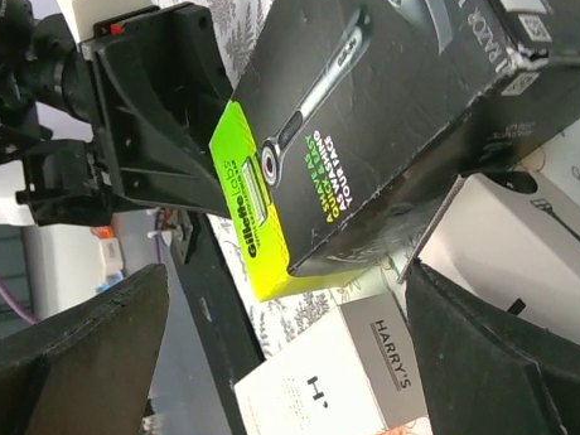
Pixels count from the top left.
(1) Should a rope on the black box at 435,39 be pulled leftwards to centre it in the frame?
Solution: yes
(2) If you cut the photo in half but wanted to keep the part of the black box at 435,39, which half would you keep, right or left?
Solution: right
